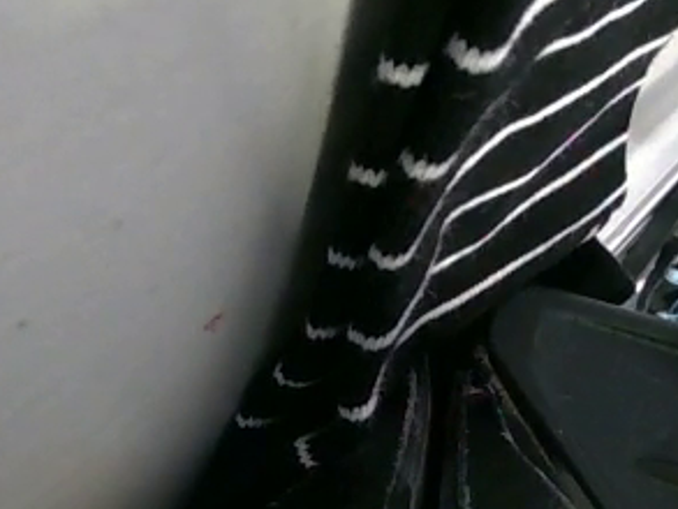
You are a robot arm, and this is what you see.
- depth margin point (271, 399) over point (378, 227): 23 mm
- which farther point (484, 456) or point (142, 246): point (484, 456)
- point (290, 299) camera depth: 95 mm
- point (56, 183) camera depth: 53 mm
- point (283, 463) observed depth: 118 mm
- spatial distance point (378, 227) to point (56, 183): 38 mm
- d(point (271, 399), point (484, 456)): 26 mm
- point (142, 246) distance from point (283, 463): 60 mm
